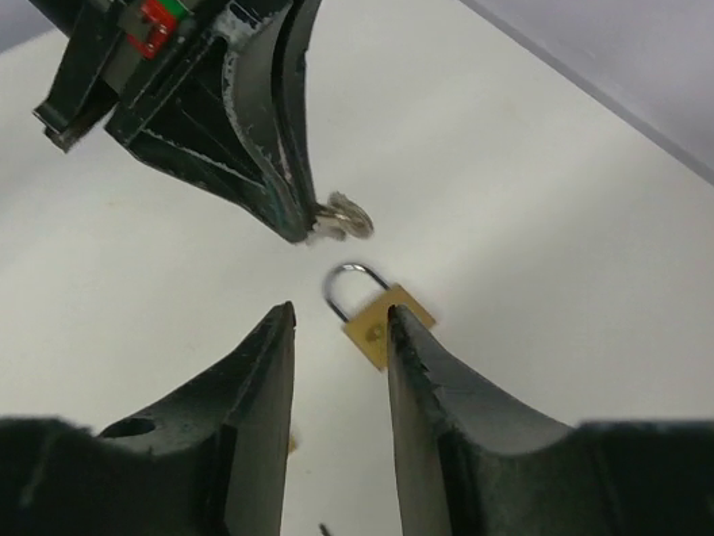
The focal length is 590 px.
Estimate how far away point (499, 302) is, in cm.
53.5
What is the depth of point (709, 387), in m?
0.496
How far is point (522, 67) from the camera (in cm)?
69.0
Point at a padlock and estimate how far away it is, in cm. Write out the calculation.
Pixel: (367, 328)
Opposite edges: (345, 331), (395, 286)
Size in pixels = √((395 − 345)² + (331 − 286)²) = 67 px
Actual size ≈ 6.2 cm
Distance = focal length × actual size ÷ size in pixels = 590 × 6.2 ÷ 67 = 54.6 cm
